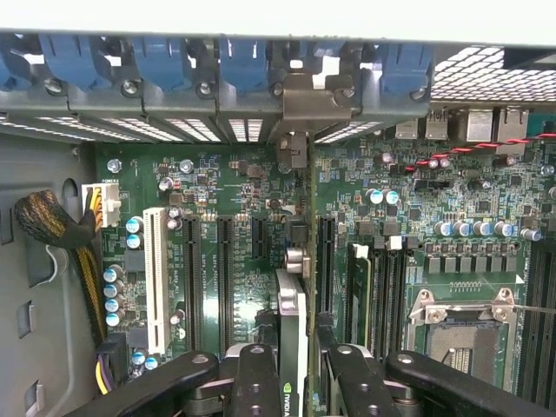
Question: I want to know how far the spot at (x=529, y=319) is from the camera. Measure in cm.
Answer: Around 23.1 centimeters.

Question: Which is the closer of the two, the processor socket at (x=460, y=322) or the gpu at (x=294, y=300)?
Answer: Going with the gpu.

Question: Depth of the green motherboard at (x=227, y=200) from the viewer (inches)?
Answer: Depth: 8.2 inches.

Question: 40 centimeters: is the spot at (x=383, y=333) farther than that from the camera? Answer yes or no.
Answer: no

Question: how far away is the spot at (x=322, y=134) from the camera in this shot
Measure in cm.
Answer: 14.9 centimeters from the camera.

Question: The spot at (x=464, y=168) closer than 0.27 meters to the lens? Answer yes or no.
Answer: yes

